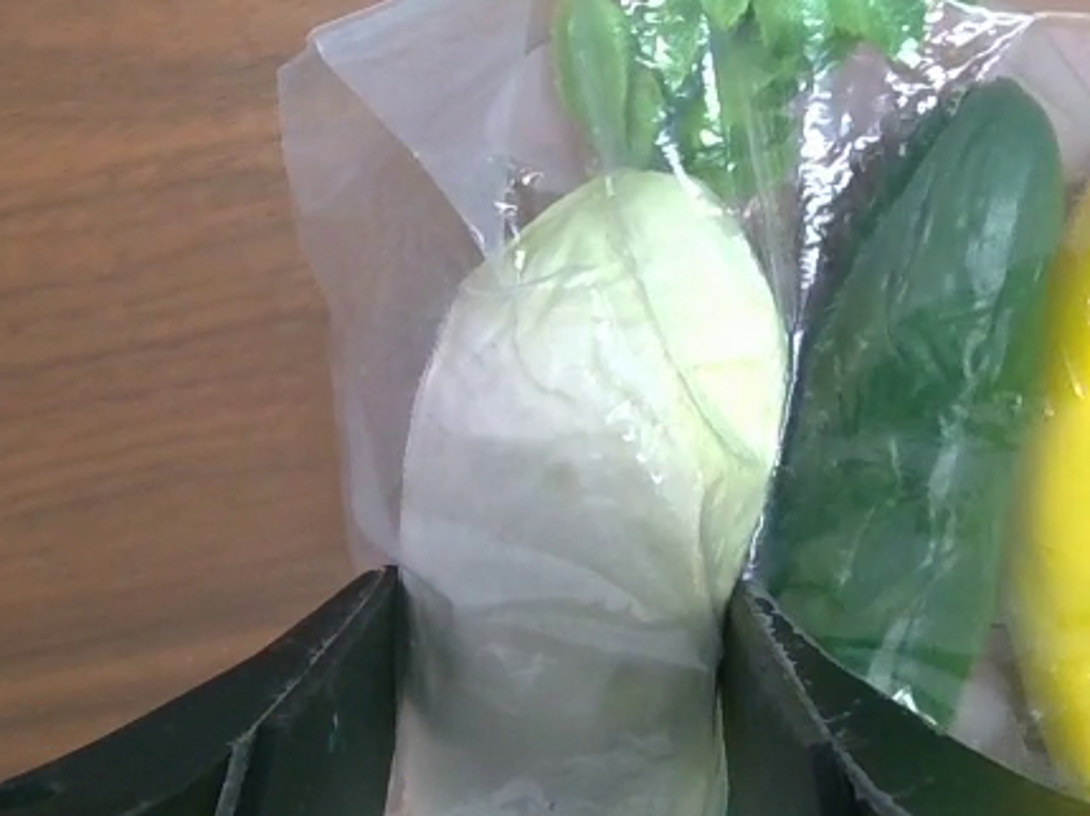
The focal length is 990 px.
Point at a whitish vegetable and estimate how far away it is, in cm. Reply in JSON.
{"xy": [596, 406], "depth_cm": 12.4}
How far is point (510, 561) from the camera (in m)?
0.13
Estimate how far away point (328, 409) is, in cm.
18.8
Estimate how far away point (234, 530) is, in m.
0.19
